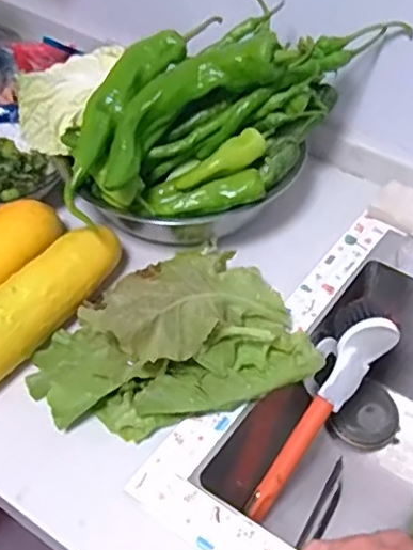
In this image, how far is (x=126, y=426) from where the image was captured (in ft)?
1.814

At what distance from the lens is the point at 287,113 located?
0.650 m

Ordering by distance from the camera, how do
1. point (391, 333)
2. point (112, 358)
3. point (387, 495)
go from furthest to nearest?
point (387, 495) → point (391, 333) → point (112, 358)

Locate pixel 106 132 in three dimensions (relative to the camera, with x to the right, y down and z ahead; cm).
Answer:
(-9.3, -13.2, 62.5)

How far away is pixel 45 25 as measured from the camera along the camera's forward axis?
0.985 meters

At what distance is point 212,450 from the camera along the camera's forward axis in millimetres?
542

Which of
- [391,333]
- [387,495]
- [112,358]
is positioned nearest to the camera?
[112,358]

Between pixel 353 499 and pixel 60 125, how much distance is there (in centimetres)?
51.2

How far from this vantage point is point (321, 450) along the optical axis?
0.731 metres

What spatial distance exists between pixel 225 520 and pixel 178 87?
15.11 inches

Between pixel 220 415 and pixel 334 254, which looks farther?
pixel 334 254

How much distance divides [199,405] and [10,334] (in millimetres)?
170

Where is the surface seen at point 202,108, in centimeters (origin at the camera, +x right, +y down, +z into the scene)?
(-0.4, -16.4, 65.7)

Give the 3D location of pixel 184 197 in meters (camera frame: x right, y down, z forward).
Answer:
(-0.021, -0.074, 0.633)

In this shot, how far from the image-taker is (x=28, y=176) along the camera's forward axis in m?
0.758

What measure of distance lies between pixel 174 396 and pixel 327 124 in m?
0.384

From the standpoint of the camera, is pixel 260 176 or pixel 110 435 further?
pixel 260 176

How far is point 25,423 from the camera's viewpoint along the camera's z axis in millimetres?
564

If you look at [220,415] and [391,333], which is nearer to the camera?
[220,415]

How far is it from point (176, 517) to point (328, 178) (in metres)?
0.432

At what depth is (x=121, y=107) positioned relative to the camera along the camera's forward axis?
2.091ft

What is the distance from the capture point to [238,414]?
0.561 m

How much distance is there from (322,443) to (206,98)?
0.394 meters
